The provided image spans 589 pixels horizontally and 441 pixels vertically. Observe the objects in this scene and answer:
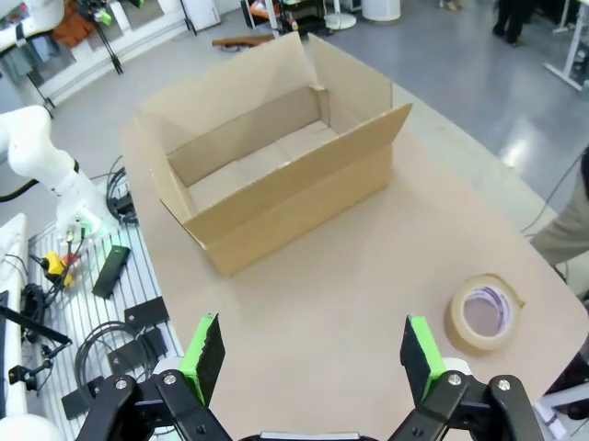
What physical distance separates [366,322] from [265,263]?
19.8 cm

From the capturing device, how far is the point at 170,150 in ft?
2.02

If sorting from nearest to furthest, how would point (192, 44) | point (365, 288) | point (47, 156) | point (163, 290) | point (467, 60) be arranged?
1. point (365, 288)
2. point (163, 290)
3. point (47, 156)
4. point (467, 60)
5. point (192, 44)

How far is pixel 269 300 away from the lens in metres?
0.53

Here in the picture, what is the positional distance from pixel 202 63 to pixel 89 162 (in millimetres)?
1395

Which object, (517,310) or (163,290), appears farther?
(163,290)

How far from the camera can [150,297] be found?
73.7 centimetres

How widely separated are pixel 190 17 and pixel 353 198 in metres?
3.82

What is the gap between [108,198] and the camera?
0.89 metres

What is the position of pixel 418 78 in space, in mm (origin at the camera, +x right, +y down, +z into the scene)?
(937, -1151, 2250)

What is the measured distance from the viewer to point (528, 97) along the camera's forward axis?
2001mm

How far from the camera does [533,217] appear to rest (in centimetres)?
148.8

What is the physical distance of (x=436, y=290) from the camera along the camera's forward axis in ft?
1.60

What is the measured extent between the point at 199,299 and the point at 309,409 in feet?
0.86

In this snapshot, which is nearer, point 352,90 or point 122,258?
point 352,90

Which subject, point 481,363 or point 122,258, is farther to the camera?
point 122,258

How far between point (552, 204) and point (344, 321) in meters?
1.75

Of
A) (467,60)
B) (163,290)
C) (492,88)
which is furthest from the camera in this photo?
(467,60)

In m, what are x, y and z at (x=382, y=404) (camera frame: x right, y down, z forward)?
(0.122, 0.245, 0.412)

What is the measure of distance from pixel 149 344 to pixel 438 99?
2.27 metres

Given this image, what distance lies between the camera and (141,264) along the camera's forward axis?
2.614 feet

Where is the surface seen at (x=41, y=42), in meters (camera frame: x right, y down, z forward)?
(-2.696, -1.990, 2.384)

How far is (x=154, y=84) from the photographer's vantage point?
9.227ft
